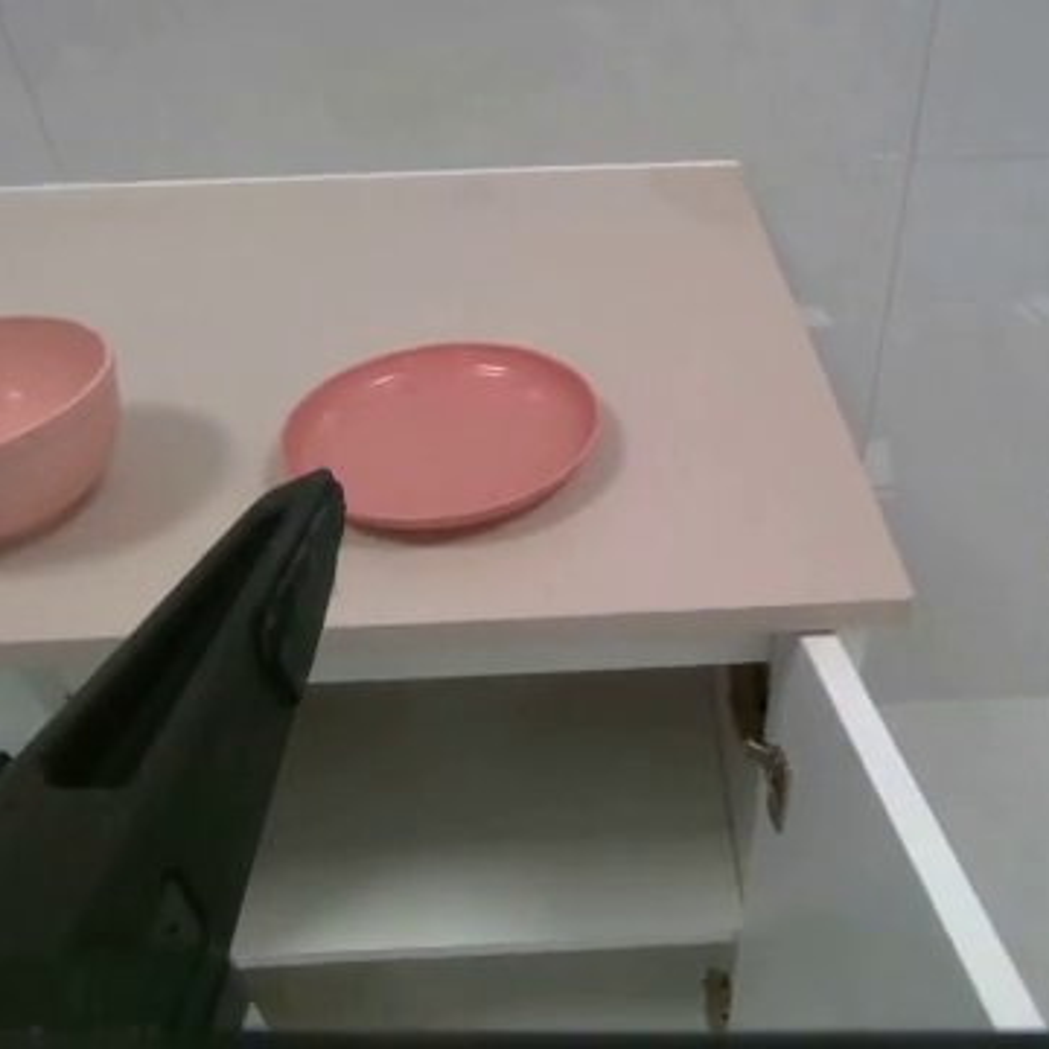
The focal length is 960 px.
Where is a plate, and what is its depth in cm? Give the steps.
Pixel: (453, 426)
Opposite edges: (284, 437), (595, 437)
Size in the image = 595 - 284 = 311 px
Real size ≈ 16.6 cm
Depth = focal length × real size / size in the image = 960 × 16.6 / 311 = 51.2 cm
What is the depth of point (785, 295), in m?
0.639
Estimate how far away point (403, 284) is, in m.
0.671
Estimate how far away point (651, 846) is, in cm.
71.8
